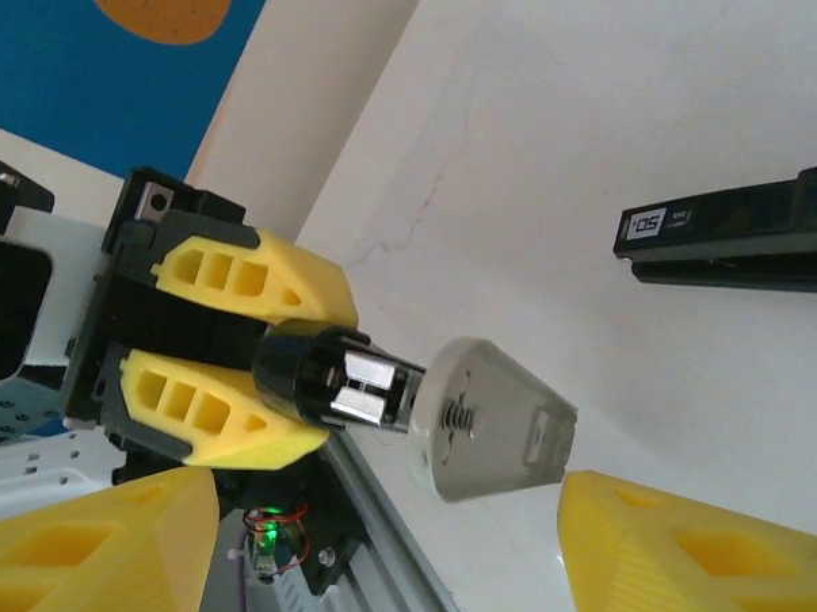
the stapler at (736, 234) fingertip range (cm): 19.0
